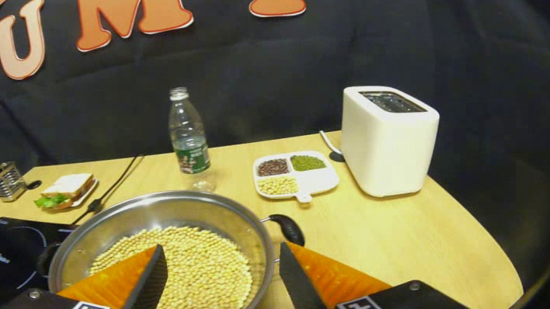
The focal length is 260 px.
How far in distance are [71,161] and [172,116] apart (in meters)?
0.621

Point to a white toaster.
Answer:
[389, 143]

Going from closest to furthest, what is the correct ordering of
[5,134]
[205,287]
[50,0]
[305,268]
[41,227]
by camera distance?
[305,268] < [205,287] < [41,227] < [50,0] < [5,134]

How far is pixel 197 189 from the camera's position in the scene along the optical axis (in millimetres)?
442

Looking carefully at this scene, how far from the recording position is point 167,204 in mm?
331

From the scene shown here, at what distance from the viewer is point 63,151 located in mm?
649

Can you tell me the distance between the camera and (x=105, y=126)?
63.9cm

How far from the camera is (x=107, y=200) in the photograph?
431 millimetres

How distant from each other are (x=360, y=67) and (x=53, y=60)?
0.967m

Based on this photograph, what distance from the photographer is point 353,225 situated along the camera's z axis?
34.7 centimetres

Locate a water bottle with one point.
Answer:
[188,138]

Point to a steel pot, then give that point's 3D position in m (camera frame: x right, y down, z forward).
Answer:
(156, 217), at (-0.169, 0.109, 0.327)

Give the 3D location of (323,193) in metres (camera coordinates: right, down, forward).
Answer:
(0.086, 0.077, 0.426)

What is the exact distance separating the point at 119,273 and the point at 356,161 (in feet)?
1.322

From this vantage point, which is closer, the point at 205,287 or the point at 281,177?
the point at 205,287

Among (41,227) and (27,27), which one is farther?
(27,27)

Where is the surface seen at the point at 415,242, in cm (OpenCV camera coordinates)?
(20.7, 14.0, 29.3)

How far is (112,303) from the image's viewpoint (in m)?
0.070

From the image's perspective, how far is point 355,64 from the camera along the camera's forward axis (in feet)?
2.208

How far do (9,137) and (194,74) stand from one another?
864 millimetres
